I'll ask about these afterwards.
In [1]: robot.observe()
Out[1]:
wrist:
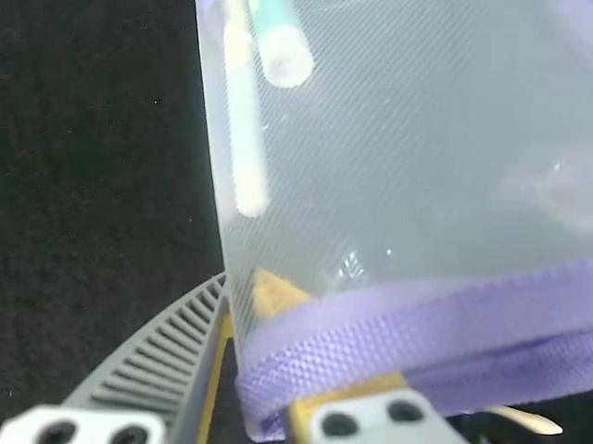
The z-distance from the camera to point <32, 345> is 26 centimetres.
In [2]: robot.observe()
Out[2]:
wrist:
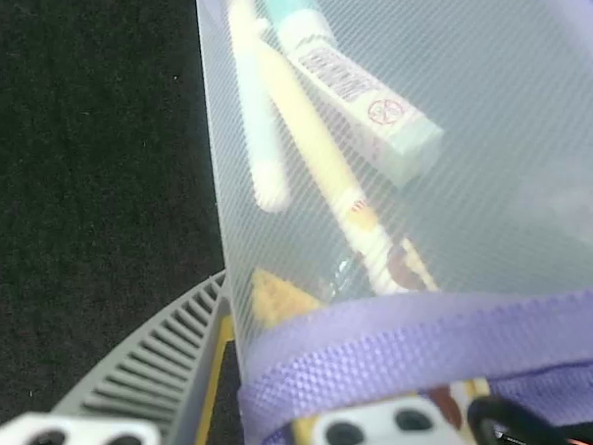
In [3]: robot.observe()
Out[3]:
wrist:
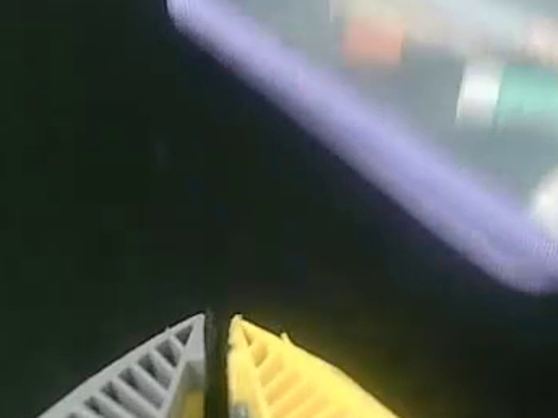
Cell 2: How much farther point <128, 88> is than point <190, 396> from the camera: 13 centimetres.
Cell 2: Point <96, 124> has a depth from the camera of 23 centimetres.
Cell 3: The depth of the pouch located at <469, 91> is 31 centimetres.
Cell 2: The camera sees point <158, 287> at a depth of 25 centimetres.
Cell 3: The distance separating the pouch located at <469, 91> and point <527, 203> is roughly 6 centimetres.
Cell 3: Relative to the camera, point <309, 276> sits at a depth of 26 centimetres.
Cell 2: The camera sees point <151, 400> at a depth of 8 centimetres.
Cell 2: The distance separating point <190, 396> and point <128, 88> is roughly 18 centimetres.
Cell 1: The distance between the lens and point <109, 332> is 26 centimetres.
